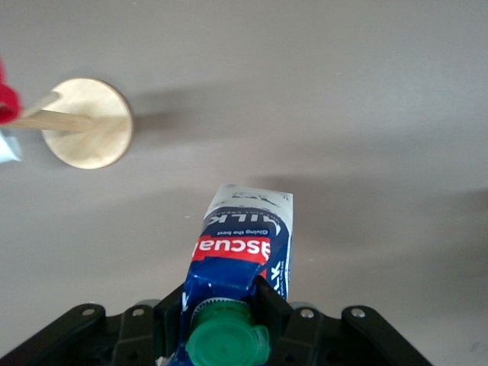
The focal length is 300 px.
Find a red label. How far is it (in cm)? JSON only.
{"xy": [245, 248], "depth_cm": 14.6}
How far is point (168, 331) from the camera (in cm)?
10.5
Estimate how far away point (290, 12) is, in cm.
39.6
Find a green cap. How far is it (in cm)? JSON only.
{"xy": [226, 338], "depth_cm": 11.5}
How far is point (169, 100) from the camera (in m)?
0.414
